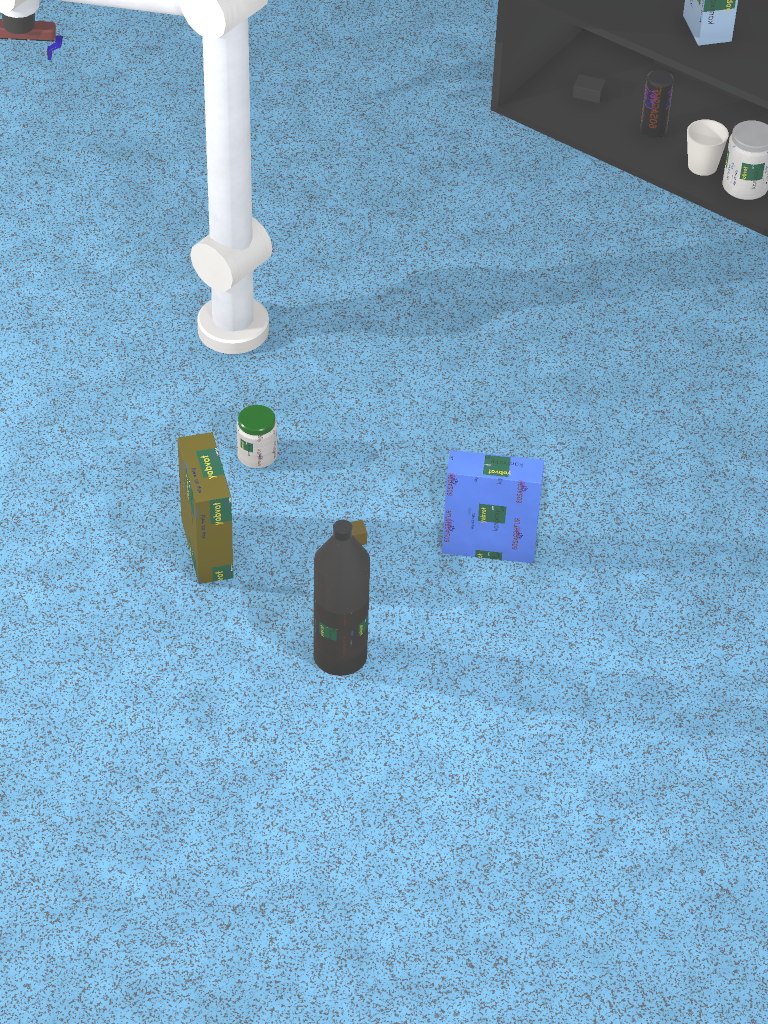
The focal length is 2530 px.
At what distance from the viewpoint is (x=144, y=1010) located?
12.012ft

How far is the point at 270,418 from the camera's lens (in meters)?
4.346

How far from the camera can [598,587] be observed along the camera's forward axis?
13.887 feet

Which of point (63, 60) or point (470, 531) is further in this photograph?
point (63, 60)

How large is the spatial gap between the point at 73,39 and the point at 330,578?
176.9cm

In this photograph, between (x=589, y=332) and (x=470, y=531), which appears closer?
(x=470, y=531)

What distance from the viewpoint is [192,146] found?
16.357ft

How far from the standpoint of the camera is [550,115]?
505.3 centimetres

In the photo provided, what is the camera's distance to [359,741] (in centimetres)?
400.1

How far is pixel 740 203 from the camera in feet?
16.027

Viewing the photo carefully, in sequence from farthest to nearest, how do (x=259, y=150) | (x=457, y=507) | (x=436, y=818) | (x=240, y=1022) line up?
1. (x=259, y=150)
2. (x=457, y=507)
3. (x=436, y=818)
4. (x=240, y=1022)

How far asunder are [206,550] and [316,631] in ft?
0.824

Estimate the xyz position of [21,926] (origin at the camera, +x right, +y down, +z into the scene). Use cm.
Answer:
(-53.9, 61.6, 375.3)

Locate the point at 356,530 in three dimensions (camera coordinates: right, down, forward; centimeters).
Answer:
(-4.6, 3.1, 426.5)

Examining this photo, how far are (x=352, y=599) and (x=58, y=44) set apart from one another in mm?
1249

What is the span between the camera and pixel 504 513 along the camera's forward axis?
4182mm

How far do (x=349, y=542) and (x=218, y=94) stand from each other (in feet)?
2.699
